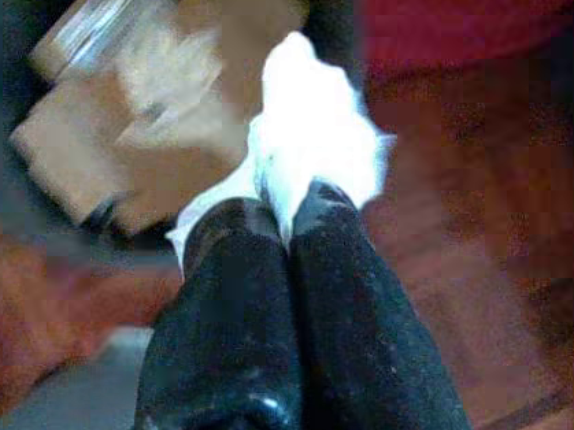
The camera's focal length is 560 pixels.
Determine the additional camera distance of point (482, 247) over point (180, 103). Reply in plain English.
Point (482, 247) sits 27.4 centimetres further back.

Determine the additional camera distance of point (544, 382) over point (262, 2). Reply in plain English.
Point (544, 382) sits 29.4 centimetres further back.

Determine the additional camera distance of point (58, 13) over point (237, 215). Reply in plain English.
Point (58, 13) sits 32.8 centimetres further back.

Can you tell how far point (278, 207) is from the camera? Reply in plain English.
The camera is 8.0 centimetres from point (278, 207).

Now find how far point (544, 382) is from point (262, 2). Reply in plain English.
It comes to 56.6 centimetres.

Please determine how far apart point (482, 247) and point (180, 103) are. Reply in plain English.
I'd say 43.0 centimetres.

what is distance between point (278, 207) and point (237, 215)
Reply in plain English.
It comes to 0.8 centimetres.

